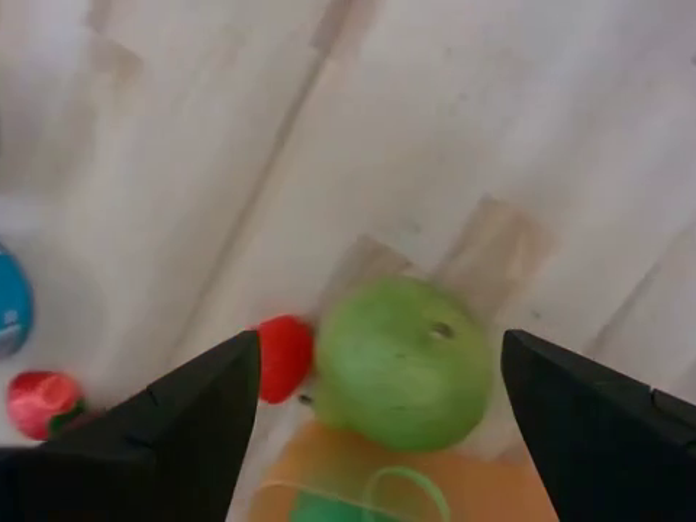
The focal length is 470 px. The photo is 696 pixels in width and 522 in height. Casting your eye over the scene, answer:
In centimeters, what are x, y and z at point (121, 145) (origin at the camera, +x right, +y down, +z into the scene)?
(-12.1, -6.1, 24.7)

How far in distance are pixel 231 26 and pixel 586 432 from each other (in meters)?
0.23

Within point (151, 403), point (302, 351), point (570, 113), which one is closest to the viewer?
point (151, 403)

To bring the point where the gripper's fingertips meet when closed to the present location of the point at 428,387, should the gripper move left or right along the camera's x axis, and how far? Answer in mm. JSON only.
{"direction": "right", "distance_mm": 22}

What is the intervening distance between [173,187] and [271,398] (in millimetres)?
121

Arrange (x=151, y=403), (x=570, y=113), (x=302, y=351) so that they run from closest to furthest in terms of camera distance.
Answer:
(x=151, y=403), (x=570, y=113), (x=302, y=351)

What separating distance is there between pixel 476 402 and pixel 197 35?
21.3 centimetres

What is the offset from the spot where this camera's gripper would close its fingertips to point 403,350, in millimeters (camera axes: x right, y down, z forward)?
(13, 14, 72)

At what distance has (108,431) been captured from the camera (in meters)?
0.06

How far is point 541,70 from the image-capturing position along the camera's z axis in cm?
21.3

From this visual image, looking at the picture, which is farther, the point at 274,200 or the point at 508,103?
the point at 274,200

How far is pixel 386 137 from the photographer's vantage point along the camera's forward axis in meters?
0.23

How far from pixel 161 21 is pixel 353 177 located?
12.3 cm

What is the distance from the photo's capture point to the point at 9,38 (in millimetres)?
243

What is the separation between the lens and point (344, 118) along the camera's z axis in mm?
229

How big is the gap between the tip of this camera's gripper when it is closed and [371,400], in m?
0.08

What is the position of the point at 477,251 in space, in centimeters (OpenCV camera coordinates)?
(6.4, -0.5, 23.4)

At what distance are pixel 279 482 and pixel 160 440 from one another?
168 mm

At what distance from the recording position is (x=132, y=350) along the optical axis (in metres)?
0.27

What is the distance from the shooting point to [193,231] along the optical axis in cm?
25.2

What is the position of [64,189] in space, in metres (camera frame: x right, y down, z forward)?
(-0.157, -0.040, 0.257)

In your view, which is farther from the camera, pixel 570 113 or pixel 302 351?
pixel 302 351

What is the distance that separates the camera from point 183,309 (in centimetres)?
26.3

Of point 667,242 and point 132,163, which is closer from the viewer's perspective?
point 667,242

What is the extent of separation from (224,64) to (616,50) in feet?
0.60

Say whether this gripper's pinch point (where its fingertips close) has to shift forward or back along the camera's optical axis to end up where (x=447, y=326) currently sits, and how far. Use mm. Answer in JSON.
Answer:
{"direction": "forward", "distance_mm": 82}

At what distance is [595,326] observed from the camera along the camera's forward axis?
0.770ft
